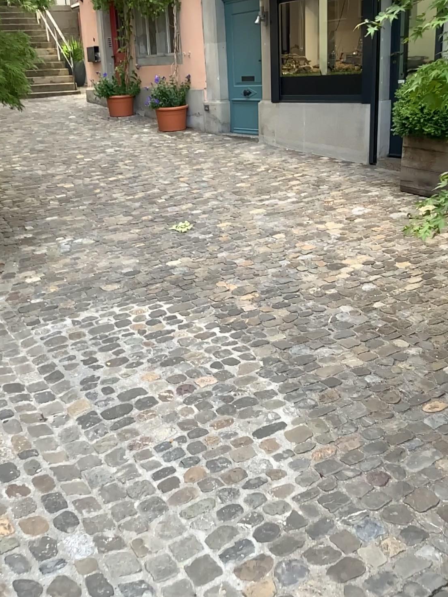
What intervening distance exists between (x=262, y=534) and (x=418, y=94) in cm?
148

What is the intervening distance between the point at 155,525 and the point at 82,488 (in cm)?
34

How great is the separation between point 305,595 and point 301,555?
0.51ft

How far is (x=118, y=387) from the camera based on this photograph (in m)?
3.05

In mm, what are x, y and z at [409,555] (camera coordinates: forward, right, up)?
(2054, 571, -794)

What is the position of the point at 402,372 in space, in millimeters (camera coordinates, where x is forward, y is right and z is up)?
(3089, 839, -346)

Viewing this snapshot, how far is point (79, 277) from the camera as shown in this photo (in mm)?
4391

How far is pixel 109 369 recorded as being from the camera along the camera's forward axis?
3.22 m

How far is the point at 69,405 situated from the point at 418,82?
195 cm

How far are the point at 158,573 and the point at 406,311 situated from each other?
2.23 metres

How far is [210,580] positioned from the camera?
199 cm

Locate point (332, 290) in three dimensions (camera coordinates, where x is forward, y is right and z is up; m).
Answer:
(4.04, 0.67, 0.05)

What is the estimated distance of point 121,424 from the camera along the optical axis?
9.10ft

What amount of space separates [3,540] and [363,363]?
1.81 metres

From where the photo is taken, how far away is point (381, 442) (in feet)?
8.51

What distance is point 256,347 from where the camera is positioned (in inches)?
133

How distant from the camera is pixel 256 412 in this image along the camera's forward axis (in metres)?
2.83

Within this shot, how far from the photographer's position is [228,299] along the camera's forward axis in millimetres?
3965
